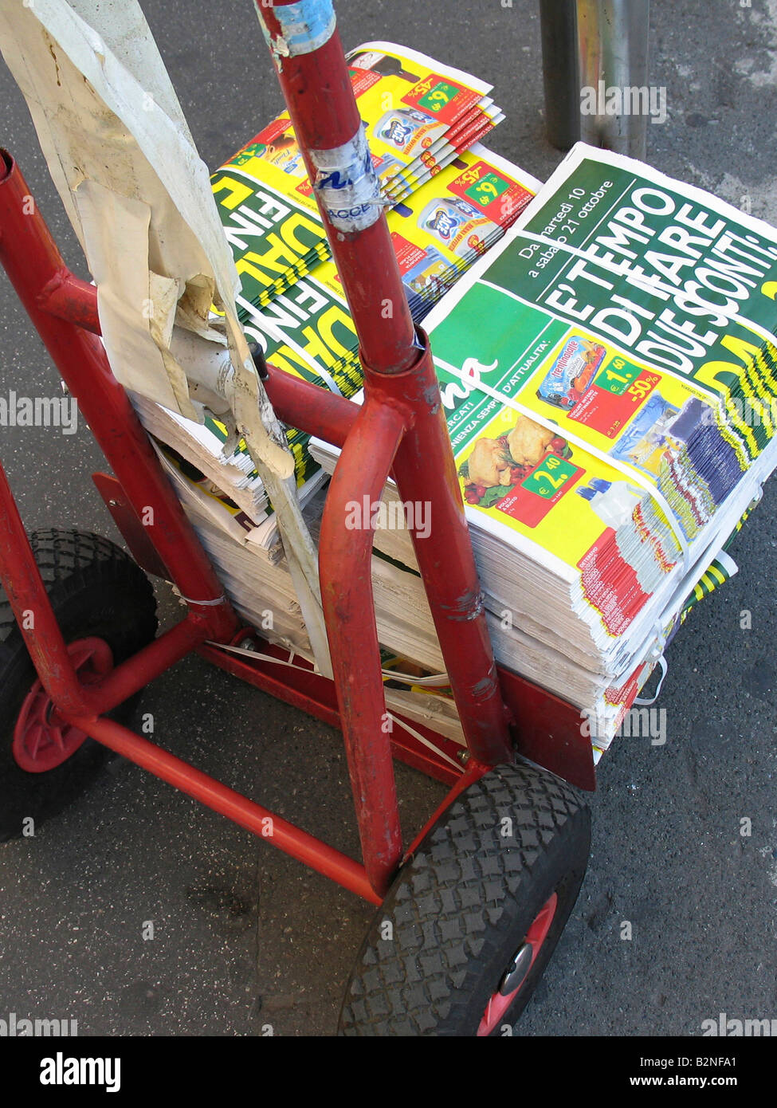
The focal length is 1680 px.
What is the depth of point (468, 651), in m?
1.140
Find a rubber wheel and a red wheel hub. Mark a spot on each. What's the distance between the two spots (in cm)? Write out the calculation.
Rubber wheel: at (472, 911), depth: about 110.9 cm
Red wheel hub: at (527, 962), depth: about 120.8 cm
Gap across the image: about 7.2 cm
Depth gap = 120.8 - 110.9 = 9.9 cm
Distance = sqrt(gap across the image^2 + depth gap^2) = sqrt(7.2^2 + 9.9^2) = 12.2 cm
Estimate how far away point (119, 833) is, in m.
1.406
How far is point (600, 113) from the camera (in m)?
1.511
